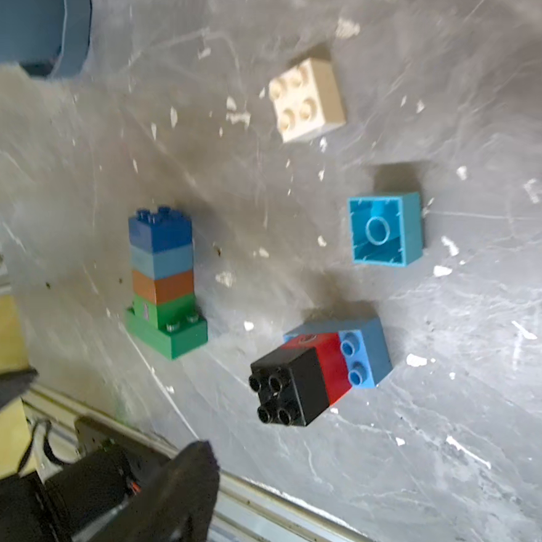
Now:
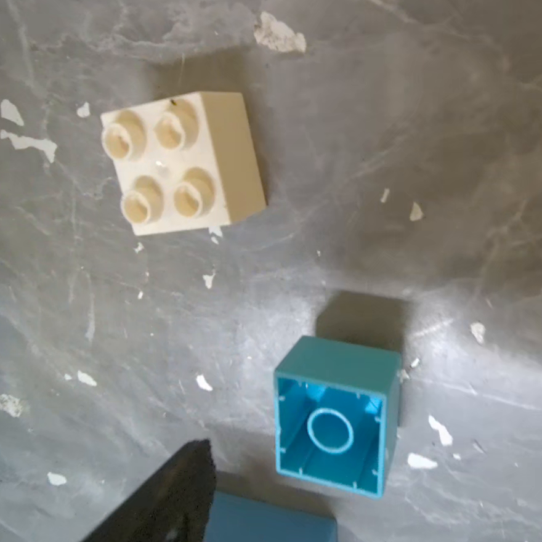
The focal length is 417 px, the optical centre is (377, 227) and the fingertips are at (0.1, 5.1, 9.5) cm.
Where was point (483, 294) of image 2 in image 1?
[461, 147]
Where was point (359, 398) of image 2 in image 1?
[390, 204]
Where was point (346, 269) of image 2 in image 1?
[388, 150]
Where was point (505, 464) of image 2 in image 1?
[490, 262]
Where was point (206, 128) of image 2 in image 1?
[311, 75]
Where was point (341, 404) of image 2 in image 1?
[382, 213]
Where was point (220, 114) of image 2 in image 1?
[319, 70]
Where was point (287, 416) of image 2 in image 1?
[356, 227]
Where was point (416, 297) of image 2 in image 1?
[426, 158]
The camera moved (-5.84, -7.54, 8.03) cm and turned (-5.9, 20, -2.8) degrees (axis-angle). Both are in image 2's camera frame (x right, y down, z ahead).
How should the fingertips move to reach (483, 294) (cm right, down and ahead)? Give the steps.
Match in image 1: (461, 147)
Lens distortion: small
With the camera's turn undone = (461, 147) rotated by (5.9, -20, 2.8) degrees = (319, 103)
Shift in y = 103 − 294 = -191 px
Pixels from centre = 103 − 227 = -124 px
Depth = (focal length × move down − pixels from centre × move ahead) / shift = (417 × (-7.54) − (-124) × 8.03) / (-191) = (-3144.18 − (-995.72)) / (-191) = -2148.46 / (-191) = 11.2 cm
Right of the camera = (x − centre x) × depth / focal length = (483 − 377) × 11.2 / 417 = 2.8 cm
Down from the camera = (y − centre y) × depth / focal length = (294 − 227) × 11.2 / 417 = 1.8 cm
From the fingertips = (right, down, depth) − fingertips = (2.8, 1.8, 11.2) − (0.1, 5.1, 9.5) = (2.7, -3.3, 1.7) cm
Is that point where the fingertips would close? no
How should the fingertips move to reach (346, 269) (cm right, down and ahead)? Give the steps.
Match in image 1: (388, 150)
Lens distortion: small
With the camera's turn undone = (388, 150) rotated by (5.9, -20, 2.8) degrees = (241, 96)
Shift in y = 96 − 269 = -173 px
Pixels from centre = 96 − 227 = -131 px
Depth = (focal length × move down − pixels from centre × move ahead) / shift = (417 × (-7.54) − (-131) × 8.03) / (-173) = (-3144.18 − (-1051.93)) / (-173) = -2092.25 / (-173) = 12.1 cm
Right of the camera = (x − centre x) × depth / focal length = (346 − 377) × 12.1 / 417 = -0.9 cm
Down from the camera = (y − centre y) × depth / focal length = (269 − 227) × 12.1 / 417 = 1.2 cm
From the fingertips = (right, down, depth) − fingertips = (-0.9, 1.2, 12.1) − (0.1, 5.1, 9.5) = (-1.0, -3.9, 2.6) cm
Is that point where the fingertips would close? no
